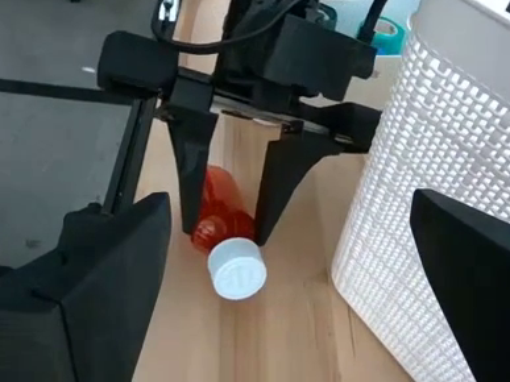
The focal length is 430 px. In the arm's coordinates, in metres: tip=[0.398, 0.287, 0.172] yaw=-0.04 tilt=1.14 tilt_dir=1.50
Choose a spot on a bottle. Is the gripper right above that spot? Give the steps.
Bottle: at (218, 204)
Spot straight below the gripper: below the picture
Offset right in the picture ≈ -0.027 m
Offset up in the picture ≈ 0.103 m
Picture right, in the arm's axes = (cos(yaw), sin(yaw)) = (cos(-0.04), sin(-0.04)) = (0.999, -0.040)
Picture up, in the arm's axes = (-sin(yaw), cos(yaw)) = (0.040, 0.999)
Move = offset right × picture right + offset up × picture up = -0.027 × (0.999, -0.040) + 0.103 × (0.040, 0.999) = (-0.023, 0.104) m
New position = tip + move = (0.398, 0.287) + (-0.023, 0.104) = (0.375, 0.391) m
Length of the move = √((-0.023)² + 0.104²) = 0.107 m
Lined up (within 0.02 m)? 0.107 ≥ 0.02, so no
